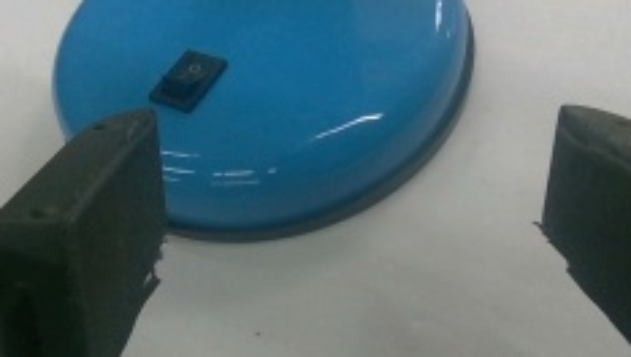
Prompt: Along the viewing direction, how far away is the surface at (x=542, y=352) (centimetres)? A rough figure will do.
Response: about 14cm

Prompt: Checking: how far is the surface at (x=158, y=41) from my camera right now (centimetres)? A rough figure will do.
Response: about 18cm

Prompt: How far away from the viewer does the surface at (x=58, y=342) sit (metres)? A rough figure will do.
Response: about 0.07m

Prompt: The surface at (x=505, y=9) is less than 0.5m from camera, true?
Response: yes

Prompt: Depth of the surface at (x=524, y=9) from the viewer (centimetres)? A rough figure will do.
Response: about 21cm

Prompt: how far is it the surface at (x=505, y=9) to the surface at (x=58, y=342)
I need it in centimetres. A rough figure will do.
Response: about 19cm

